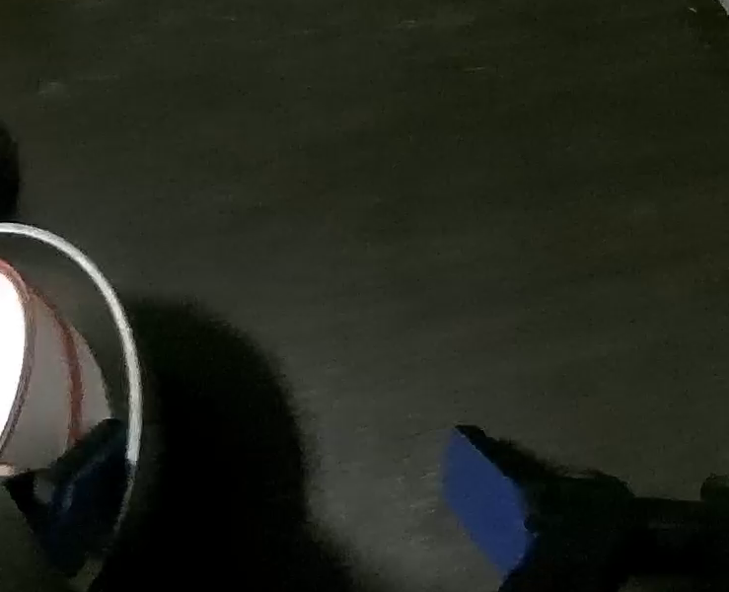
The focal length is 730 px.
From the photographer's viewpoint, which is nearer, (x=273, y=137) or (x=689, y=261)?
(x=689, y=261)

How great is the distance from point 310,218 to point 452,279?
0.160ft

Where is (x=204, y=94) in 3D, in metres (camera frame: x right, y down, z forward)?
(-0.058, -0.074, 0.256)

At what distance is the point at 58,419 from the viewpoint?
0.438 ft

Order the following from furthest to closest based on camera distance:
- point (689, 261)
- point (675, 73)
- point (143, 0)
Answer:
point (143, 0)
point (675, 73)
point (689, 261)

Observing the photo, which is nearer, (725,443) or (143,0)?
(725,443)

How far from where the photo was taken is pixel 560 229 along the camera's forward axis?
0.652ft

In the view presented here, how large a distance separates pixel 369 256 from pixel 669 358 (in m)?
0.09

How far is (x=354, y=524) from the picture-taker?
17.2cm

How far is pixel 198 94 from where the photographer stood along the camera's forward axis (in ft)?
0.84

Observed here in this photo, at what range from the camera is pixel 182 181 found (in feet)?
0.78

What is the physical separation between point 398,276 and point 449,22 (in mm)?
104

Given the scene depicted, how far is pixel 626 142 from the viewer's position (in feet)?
0.68

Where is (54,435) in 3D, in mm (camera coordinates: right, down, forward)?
(-60, 28, 132)

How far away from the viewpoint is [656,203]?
0.20m

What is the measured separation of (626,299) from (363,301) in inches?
2.81

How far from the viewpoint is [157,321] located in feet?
0.70

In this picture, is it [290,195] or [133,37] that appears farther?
[133,37]

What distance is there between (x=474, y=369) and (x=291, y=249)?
0.218ft

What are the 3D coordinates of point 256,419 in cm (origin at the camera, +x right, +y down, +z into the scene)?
(-2.8, 3.3, 19.1)

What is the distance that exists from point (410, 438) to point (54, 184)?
16.5cm

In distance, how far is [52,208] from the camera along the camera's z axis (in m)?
0.25

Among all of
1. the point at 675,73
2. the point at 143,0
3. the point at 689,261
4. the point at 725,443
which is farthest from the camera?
the point at 143,0
